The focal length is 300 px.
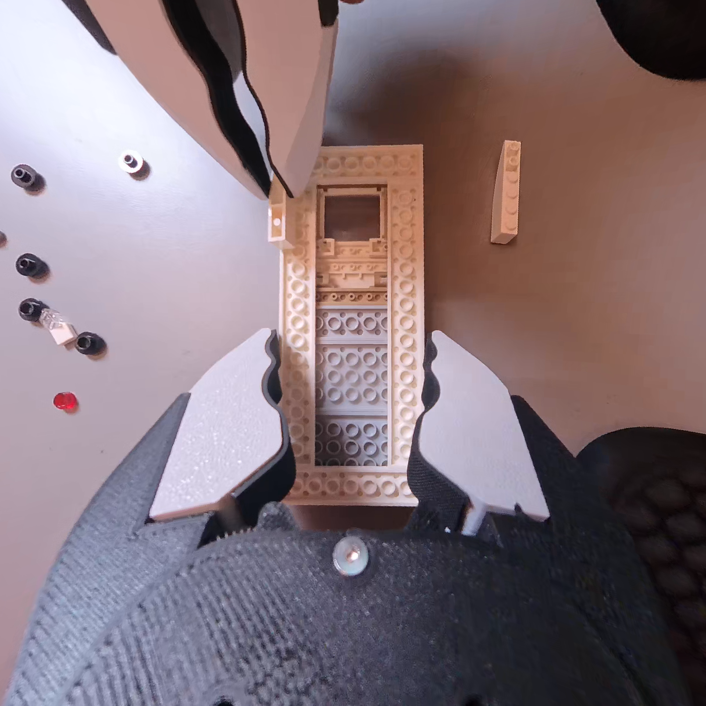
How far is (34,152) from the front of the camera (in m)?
0.143

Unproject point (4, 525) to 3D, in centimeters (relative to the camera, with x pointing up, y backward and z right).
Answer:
(-8.0, -13.7, -16.1)

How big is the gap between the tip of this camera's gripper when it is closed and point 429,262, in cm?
5.4

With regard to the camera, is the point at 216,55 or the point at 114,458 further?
the point at 114,458

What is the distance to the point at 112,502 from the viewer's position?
61 millimetres

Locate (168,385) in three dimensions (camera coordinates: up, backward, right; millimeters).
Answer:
(-16, -142, -88)

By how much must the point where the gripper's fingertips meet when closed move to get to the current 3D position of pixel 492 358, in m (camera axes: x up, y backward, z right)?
(-0.012, -0.005, 0.070)

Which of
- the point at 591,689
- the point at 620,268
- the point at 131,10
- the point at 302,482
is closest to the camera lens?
the point at 591,689

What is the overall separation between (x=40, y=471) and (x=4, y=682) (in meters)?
0.094

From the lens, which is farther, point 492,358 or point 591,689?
point 492,358

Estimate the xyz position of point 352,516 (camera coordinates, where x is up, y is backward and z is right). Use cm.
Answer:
(-7.9, -14.3, 0.0)

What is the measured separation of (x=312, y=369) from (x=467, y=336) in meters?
0.079

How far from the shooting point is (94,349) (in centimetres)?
13.9

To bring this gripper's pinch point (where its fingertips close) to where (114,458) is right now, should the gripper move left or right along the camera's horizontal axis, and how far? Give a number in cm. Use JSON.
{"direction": "left", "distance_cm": 11.2}

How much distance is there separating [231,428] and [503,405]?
7.7cm

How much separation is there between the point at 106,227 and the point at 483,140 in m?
0.193

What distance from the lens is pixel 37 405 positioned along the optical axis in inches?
5.48

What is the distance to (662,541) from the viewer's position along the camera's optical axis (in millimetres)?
129

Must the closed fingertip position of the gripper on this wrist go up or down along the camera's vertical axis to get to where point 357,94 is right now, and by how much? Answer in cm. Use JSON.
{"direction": "up", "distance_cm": 12.3}

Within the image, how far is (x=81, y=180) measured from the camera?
14.4 centimetres

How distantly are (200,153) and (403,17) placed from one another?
12.6 cm

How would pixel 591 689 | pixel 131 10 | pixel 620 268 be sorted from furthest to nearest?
pixel 620 268 → pixel 131 10 → pixel 591 689

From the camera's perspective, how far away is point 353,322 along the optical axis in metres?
0.137

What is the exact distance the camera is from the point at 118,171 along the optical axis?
0.475 feet

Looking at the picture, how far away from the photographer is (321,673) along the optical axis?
0.038 m

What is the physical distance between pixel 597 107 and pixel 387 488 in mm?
221

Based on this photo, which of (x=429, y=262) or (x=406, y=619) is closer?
(x=406, y=619)
